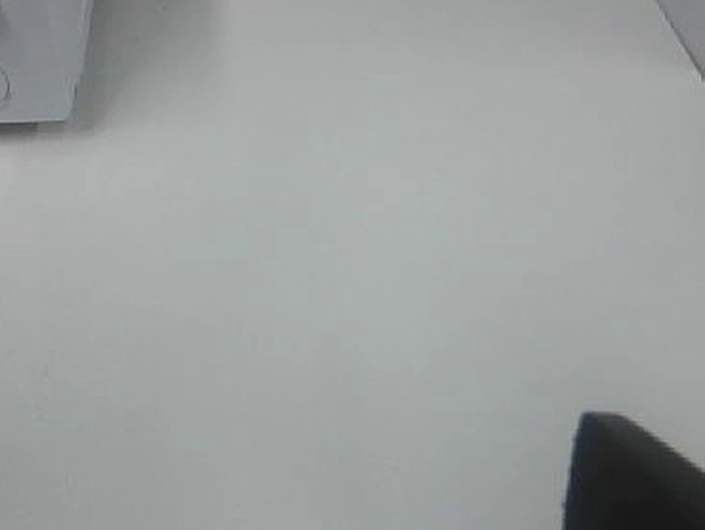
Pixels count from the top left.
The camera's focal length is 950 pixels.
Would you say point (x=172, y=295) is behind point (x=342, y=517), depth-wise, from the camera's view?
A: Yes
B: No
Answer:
A
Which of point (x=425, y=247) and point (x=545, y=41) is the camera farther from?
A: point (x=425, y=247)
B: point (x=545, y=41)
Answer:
B
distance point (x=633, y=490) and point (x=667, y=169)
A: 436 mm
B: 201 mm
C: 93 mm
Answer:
A
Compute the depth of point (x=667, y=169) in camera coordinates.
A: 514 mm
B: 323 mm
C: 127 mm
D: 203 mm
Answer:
A
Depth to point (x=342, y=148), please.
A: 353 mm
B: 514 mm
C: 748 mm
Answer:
B
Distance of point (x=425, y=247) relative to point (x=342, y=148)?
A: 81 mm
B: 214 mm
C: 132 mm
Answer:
A
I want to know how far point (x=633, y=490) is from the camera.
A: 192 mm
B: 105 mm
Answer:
B
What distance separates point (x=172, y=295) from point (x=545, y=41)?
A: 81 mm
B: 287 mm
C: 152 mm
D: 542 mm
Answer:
B
